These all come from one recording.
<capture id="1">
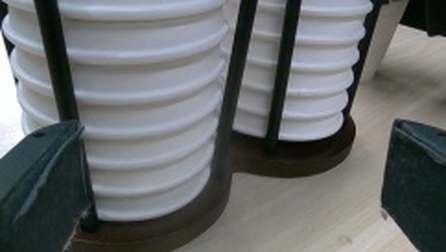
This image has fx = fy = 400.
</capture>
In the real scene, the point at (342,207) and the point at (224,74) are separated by 4 in, point to point.
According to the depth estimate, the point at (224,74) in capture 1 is 7 in from the camera.
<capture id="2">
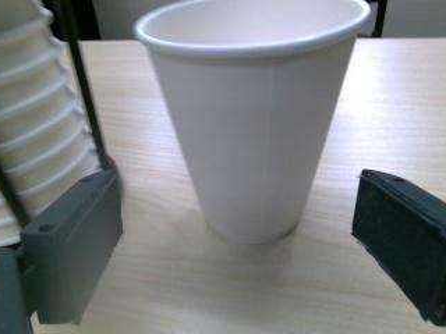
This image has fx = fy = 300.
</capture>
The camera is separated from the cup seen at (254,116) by 4 in.
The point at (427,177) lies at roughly 8 in from the camera.
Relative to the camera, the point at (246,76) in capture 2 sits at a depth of 4 in.
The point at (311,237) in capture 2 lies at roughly 6 in from the camera.
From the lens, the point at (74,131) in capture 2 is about 6 in away.
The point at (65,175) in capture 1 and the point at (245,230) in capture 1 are 4 in apart.
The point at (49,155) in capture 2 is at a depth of 6 in.
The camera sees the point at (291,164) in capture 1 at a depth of 9 in.
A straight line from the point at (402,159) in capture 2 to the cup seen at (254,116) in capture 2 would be 6 in long.
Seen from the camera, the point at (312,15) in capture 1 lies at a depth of 7 in.
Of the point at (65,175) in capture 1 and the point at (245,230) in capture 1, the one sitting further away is the point at (245,230) in capture 1.
